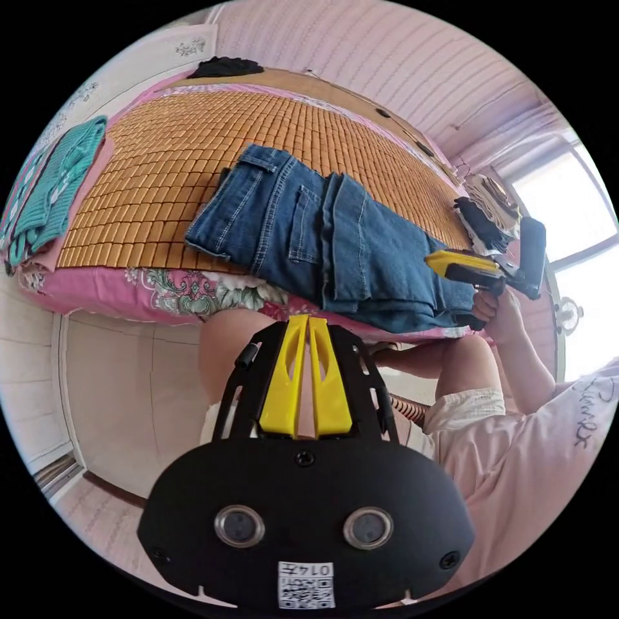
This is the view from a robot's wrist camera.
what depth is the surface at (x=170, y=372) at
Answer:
69.5cm
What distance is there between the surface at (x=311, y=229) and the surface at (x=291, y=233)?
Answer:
3.9cm
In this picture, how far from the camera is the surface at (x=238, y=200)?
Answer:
23.3cm
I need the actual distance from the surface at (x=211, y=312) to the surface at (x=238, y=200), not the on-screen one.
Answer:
19.1cm
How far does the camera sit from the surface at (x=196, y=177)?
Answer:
27.6cm
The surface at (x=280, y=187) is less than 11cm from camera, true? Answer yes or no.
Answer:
no
